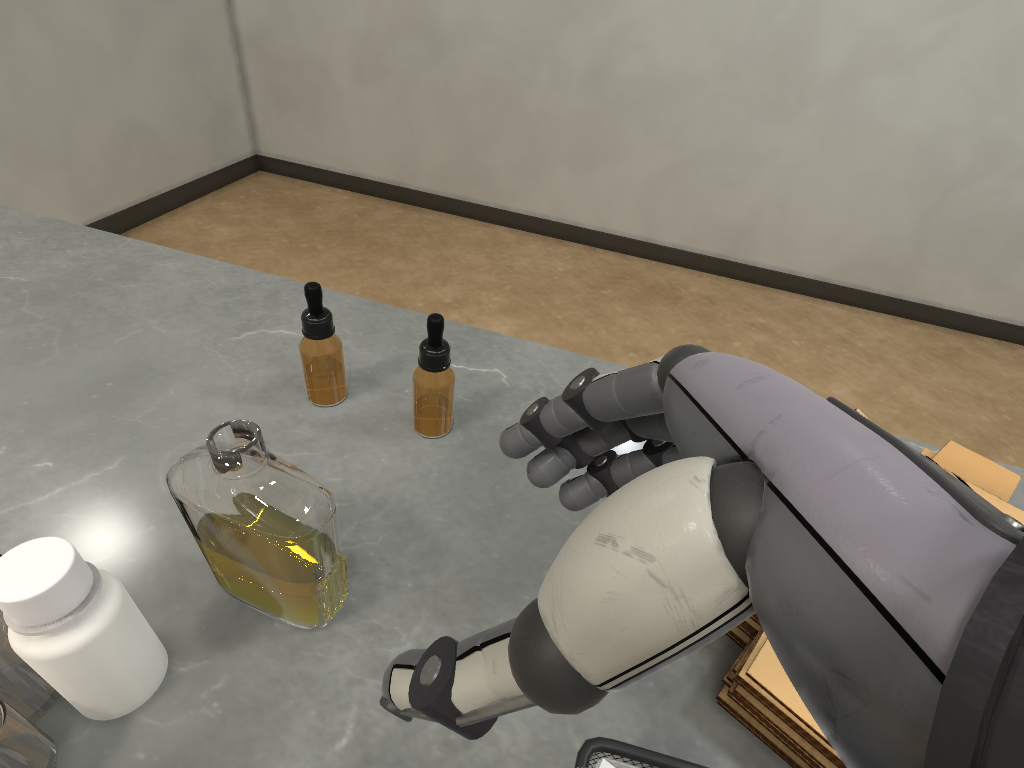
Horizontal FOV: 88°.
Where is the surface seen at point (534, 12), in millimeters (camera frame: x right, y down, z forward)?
(88, -1450, 2079)

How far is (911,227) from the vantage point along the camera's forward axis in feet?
7.109

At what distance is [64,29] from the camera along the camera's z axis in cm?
177.0

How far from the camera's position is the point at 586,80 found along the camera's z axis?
216.9 cm

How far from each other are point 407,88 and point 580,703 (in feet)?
8.904

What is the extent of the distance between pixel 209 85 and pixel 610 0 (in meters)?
1.770

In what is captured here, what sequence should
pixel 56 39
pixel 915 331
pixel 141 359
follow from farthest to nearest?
pixel 915 331, pixel 56 39, pixel 141 359

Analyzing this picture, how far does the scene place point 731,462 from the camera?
3.35 inches

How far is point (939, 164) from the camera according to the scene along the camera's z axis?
201.7cm

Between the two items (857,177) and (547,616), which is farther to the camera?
(857,177)

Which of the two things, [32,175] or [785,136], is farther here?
[785,136]

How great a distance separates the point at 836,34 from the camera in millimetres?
1875

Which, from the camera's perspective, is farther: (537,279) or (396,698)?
(537,279)

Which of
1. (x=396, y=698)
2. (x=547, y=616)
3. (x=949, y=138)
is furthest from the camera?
(x=949, y=138)

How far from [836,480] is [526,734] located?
28.8cm

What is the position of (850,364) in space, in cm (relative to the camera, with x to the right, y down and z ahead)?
(129.1, -7.4, 203.2)

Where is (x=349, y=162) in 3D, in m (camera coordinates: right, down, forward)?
(-0.813, -1.109, 2.666)

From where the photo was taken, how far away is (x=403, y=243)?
7.776ft

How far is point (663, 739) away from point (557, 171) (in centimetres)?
242.1

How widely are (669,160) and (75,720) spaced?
245.3 cm

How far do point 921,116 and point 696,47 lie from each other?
854mm

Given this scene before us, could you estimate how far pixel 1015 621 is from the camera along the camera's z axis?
0.043 metres

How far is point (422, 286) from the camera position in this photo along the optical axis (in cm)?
210.7
